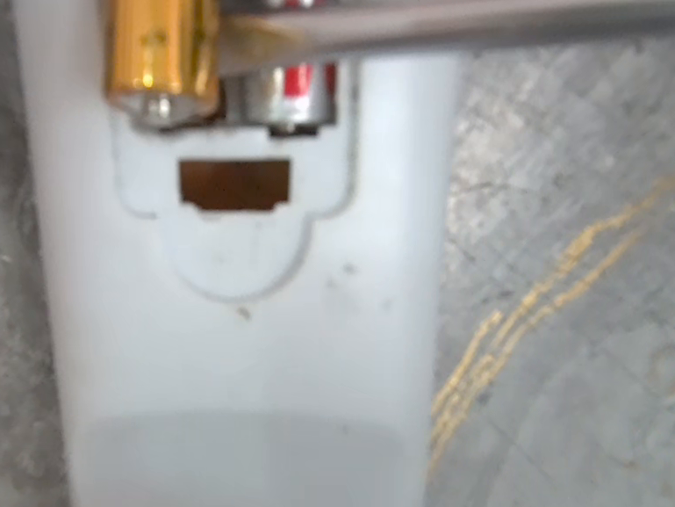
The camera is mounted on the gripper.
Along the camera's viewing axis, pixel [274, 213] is 6 centimetres out.
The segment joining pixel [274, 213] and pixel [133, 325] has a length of 2 centimetres.
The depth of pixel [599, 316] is 10 centimetres.
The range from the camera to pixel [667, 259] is 10 centimetres.
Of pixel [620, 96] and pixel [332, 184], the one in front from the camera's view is pixel [332, 184].
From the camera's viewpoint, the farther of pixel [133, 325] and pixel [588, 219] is pixel [588, 219].
